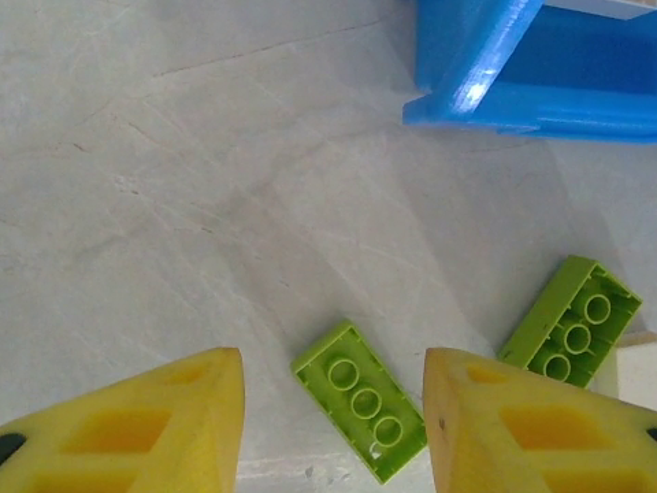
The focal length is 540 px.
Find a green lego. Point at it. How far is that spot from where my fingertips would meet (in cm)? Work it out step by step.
Where the fingertips would meet: pixel (333, 377), depth ≈ 9.3 cm
Green lego: pixel (341, 371), depth ≈ 22.2 cm
Forward = object depth - fingertip depth = 22.2 - 9.3 = 12.9 cm
Right of the fingertips ≈ 0.4 cm
Down from the fingertips ≈ 4.6 cm
Distance = √(forward² + right² + down²) = √(12.9² + 0.4² + 4.6²) = 13.7 cm
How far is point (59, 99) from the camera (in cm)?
20.7
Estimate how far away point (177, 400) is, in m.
0.071
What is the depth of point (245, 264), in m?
0.223
